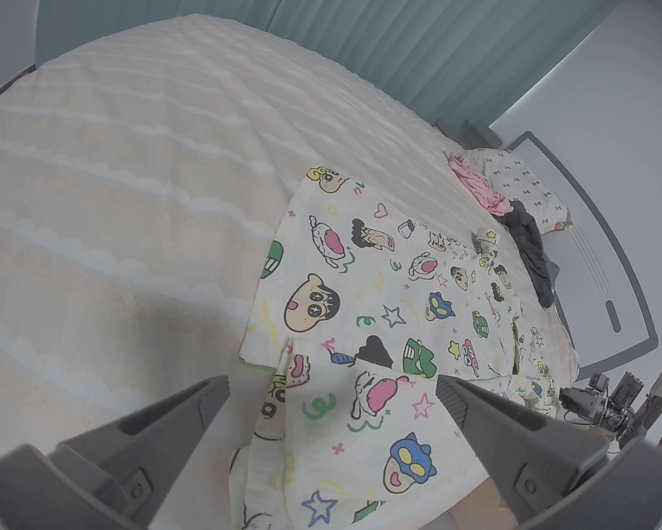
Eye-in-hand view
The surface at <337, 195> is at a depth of 250 millimetres.
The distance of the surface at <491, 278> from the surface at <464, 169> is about 515 millimetres.
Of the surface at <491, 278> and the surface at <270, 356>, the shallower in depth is the surface at <270, 356>.
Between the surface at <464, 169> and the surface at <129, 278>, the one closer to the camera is the surface at <129, 278>.
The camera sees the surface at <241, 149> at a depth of 225 millimetres.
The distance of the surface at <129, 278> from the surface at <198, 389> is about 104 millimetres.
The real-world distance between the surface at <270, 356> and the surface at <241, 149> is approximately 221 millimetres.
